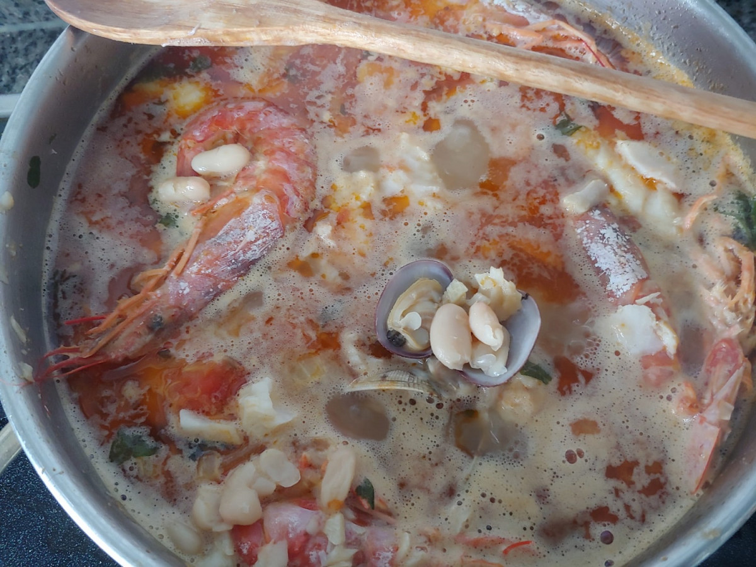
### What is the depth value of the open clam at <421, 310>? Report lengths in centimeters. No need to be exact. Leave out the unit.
23

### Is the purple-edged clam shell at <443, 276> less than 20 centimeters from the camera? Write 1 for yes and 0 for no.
0

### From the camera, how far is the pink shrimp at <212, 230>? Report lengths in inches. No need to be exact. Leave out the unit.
10

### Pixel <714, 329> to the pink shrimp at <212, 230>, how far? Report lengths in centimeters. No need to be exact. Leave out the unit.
16

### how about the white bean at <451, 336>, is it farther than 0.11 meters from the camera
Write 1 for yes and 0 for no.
1

